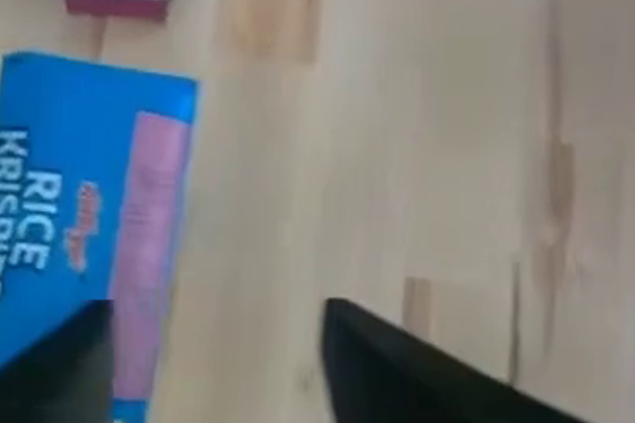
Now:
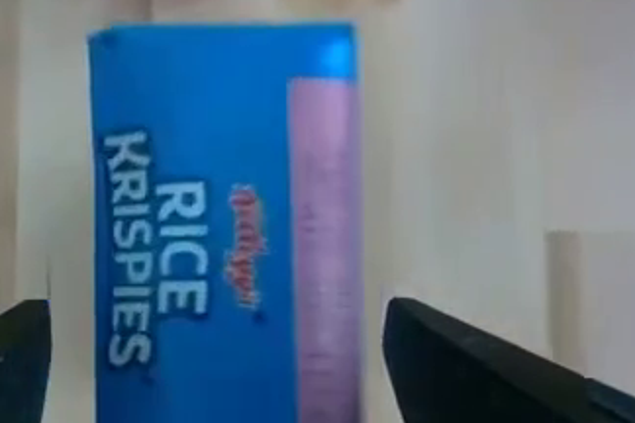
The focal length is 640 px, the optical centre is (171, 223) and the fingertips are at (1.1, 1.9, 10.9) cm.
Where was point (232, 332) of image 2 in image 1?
[60, 286]
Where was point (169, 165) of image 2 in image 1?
[40, 158]
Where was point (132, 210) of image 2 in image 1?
[7, 187]
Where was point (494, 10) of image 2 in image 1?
[394, 83]
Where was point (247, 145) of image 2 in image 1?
[99, 154]
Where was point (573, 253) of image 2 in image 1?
[424, 296]
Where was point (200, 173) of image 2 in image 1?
[61, 168]
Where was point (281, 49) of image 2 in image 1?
[139, 91]
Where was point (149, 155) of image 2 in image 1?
[27, 149]
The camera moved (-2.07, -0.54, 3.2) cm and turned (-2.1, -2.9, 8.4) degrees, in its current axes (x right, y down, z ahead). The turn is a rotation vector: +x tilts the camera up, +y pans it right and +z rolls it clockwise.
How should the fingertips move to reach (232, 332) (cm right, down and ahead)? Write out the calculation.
In image 1: (60, 286)
Lens distortion: small
With the camera's turn undone = (60, 286) rotated by (2.1, 2.9, -8.4) degrees = (102, 275)
Shift in x = 102 - 232 = -130 px
Pixels from centre = 102 - 171 = -69 px
Depth = (focal length * move right - pixels from centre * move ahead) / shift = (640 * (-2.07) - (-69) * 3.2) / (-130) = (-1324.8 - (-220.8)) / (-130) = -1104 / (-130) = 8.5 cm
Right of the camera = (x - centre x) * depth / focal length = (232 - 171) * 8.5 / 640 = 0.8 cm
Down from the camera = (y - centre y) * depth / focal length = (332 - 223) * 8.5 / 640 = 1.4 cm
From the fingertips = (right, down, depth) - fingertips = (0.8, 1.4, 8.5) - (1.1, 1.9, 10.9) = (-0.3, -0.5, -2.4) cm
Between the fingers? maybe
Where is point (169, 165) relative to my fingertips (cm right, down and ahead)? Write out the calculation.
In image 1: (40, 158)
Lens distortion: small
With the camera's turn undone = (40, 158) rotated by (2.1, 2.9, -8.4) degrees = (63, 152)
Shift in x = 63 - 169 = -106 px
Pixels from centre = 63 - 171 = -108 px
Depth = (focal length * move right - pixels from centre * move ahead) / shift = (640 * (-2.07) - (-108) * 3.2) / (-106) = (-1324.8 - (-345.6)) / (-106) = -979.2 / (-106) = 9.2 cm
Right of the camera = (x - centre x) * depth / focal length = (169 - 171) * 9.2 / 640 = 0.0 cm
Down from the camera = (y - centre y) * depth / focal length = (165 - 223) * 9.2 / 640 = -0.8 cm
From the fingertips = (right, down, depth) - fingertips = (0.0, -0.8, 9.2) - (1.1, 1.9, 10.9) = (-1.1, -2.7, -1.7) cm
Between the fingers? no
